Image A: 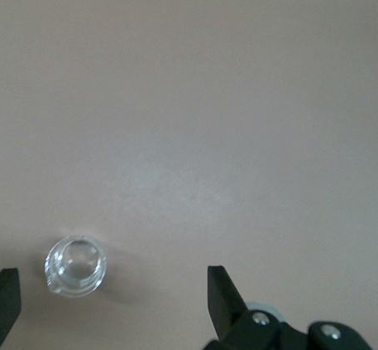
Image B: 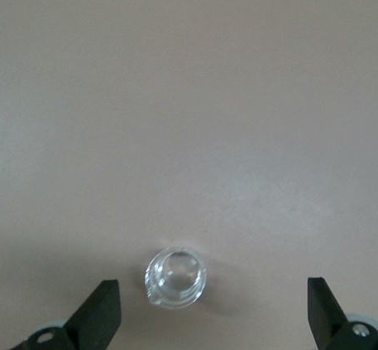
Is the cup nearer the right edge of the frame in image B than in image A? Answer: Yes
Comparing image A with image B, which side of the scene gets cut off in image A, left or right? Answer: Left
